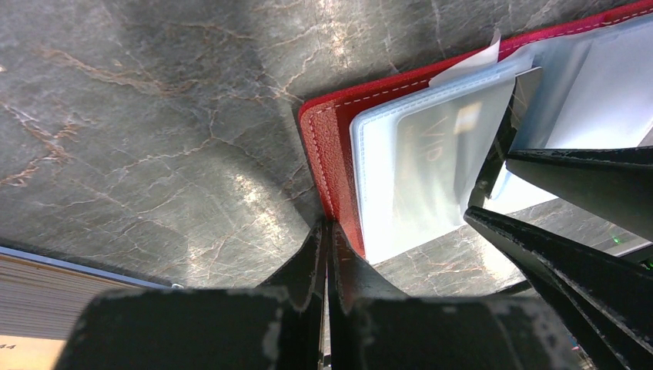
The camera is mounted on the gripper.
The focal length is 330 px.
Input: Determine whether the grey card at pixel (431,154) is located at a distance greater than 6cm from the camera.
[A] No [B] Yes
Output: B
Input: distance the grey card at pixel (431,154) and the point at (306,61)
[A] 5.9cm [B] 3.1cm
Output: A
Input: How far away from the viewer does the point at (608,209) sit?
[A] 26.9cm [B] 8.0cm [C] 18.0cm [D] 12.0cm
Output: D
